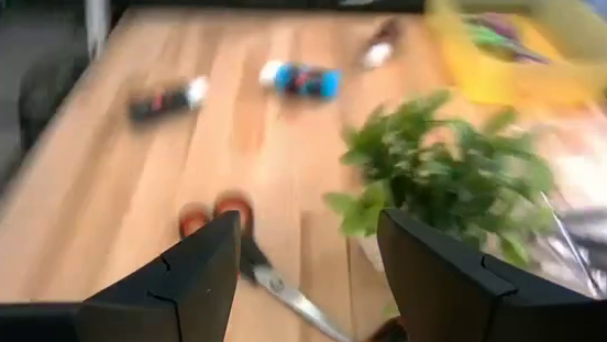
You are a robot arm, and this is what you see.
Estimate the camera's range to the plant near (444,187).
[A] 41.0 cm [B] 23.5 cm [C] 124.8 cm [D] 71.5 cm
B
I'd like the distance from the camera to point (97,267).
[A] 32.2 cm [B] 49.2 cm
A
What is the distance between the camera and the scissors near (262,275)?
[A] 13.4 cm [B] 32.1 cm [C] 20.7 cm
B
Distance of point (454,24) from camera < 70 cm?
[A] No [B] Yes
B
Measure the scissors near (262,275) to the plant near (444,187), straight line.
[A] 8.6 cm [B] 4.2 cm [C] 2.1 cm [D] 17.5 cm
D
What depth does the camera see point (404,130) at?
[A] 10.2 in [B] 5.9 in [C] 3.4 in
A
